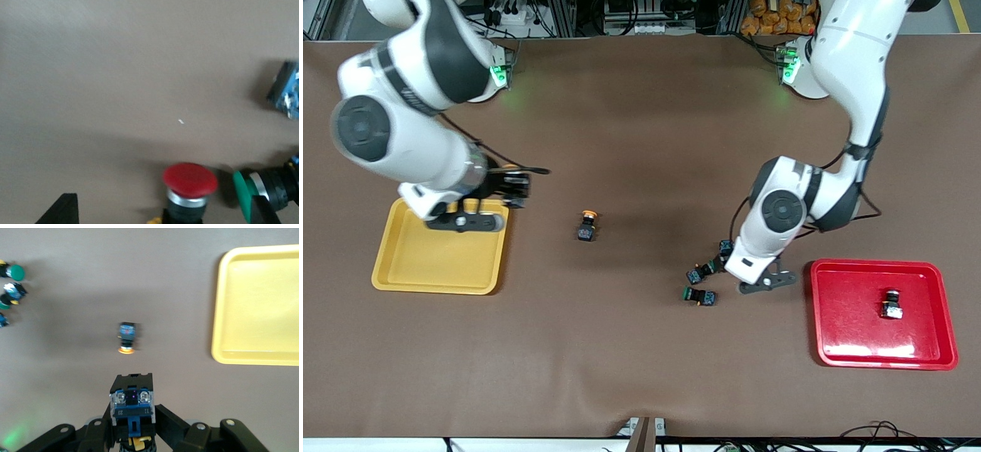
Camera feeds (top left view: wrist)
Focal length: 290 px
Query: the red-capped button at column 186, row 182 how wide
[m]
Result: Close to 0.038 meters.
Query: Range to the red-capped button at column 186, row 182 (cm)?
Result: 20.0 centimeters.
